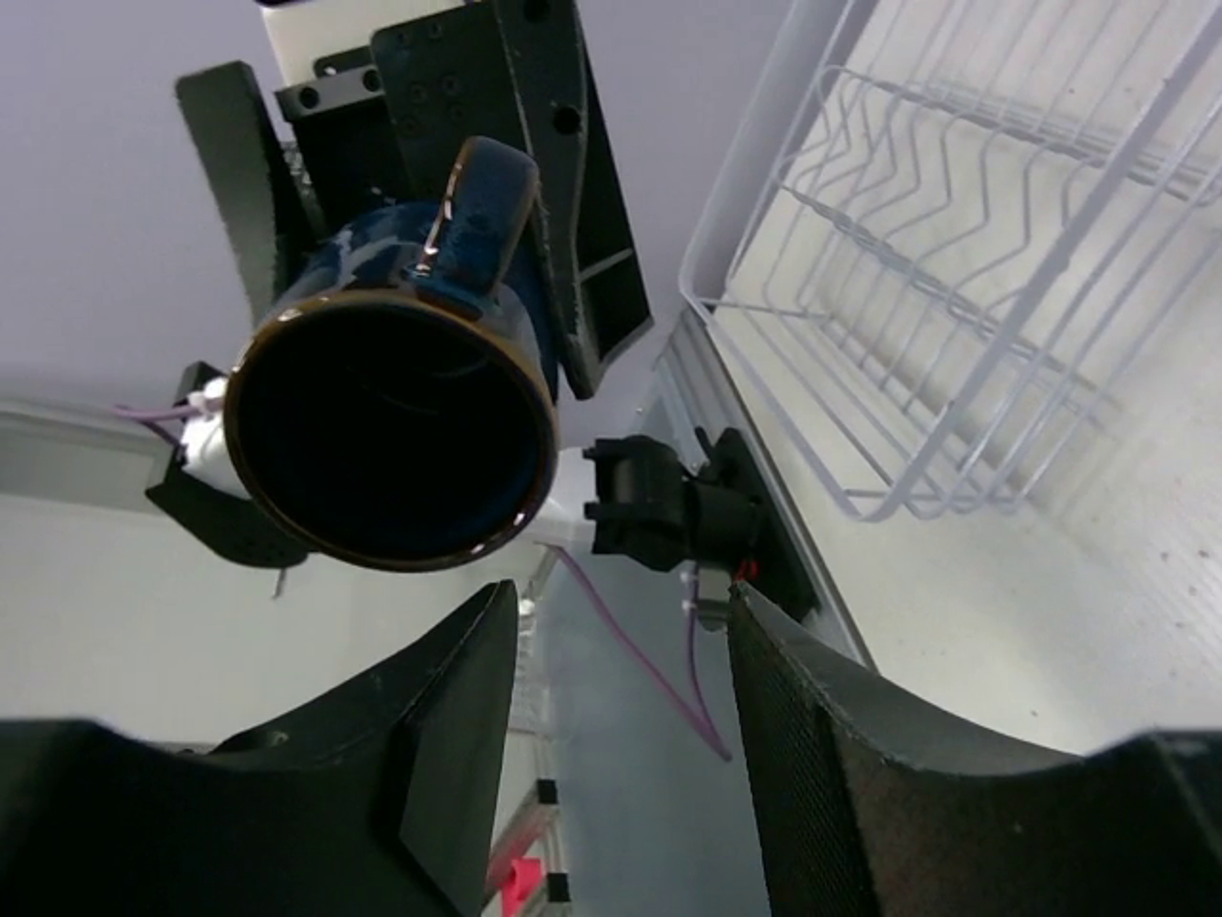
1. Keeping the mug handle where it is, which way must the rack at (982, 224) be moved to reach it, right or left?
Left
2. The rack at (982, 224) is fixed. To meet it, should the dark cup go farther from the camera or closer to the camera? Reply with one of those two words.
Farther
3. quick one: does the dark cup move right or left to get to the rack at (982, 224)?
Right
